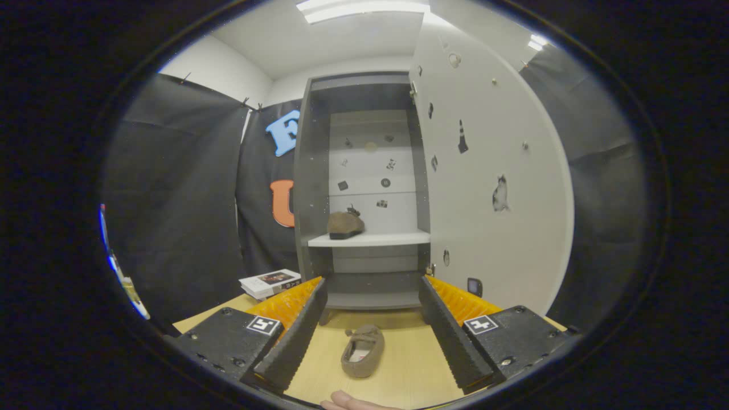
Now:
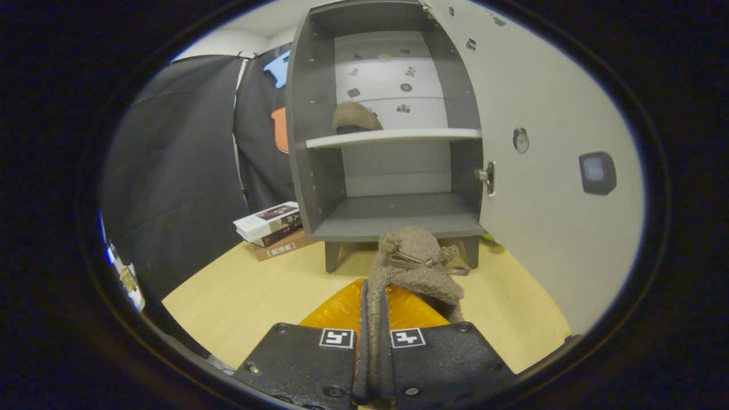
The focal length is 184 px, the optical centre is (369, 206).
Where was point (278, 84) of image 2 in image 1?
[278, 152]
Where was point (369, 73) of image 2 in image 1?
[357, 164]
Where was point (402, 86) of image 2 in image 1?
[382, 181]
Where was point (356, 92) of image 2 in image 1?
[345, 185]
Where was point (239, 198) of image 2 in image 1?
[237, 255]
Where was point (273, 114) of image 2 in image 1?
[272, 184]
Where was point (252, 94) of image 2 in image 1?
[254, 154]
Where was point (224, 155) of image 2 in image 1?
[226, 214]
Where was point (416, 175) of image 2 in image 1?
[389, 258]
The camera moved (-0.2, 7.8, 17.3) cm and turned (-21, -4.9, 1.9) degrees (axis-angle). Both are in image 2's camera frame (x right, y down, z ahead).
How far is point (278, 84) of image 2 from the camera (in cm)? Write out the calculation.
Same point in image 1: (278, 152)
Lens distortion: too large to triangulate
Estimated depth ≈ 69.0 cm
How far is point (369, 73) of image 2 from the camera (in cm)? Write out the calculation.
Same point in image 1: (357, 164)
Lens distortion: too large to triangulate
Estimated depth ≈ 45.6 cm
